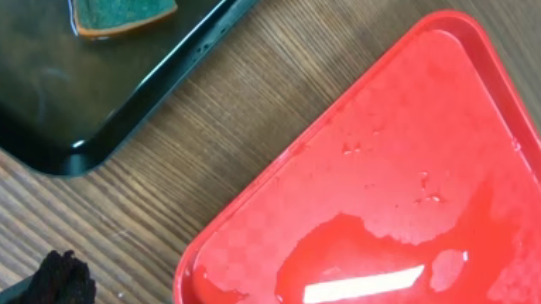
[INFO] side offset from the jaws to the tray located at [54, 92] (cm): left by 14.3
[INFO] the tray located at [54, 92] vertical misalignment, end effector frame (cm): down by 2.3
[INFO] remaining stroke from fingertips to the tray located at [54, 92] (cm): 15.7
